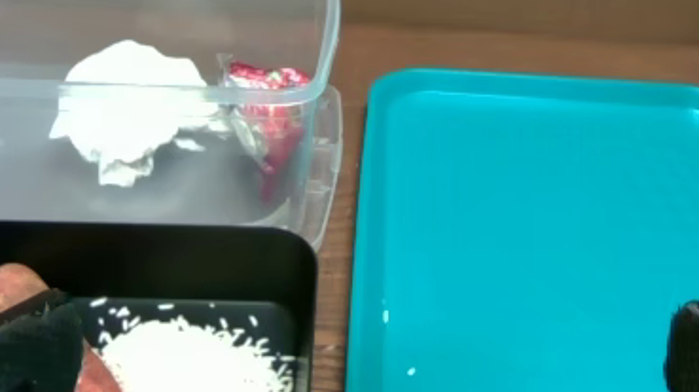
Q1. Distance the end effector must still advance to draw even with the red-and-white wrapper in centimeters? Format: JSON
A1. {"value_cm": 19.1}

Q2. Is the red-and-white wrapper on the left or right of the gripper as seen in the photo? Format: JSON
A2. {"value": "left"}

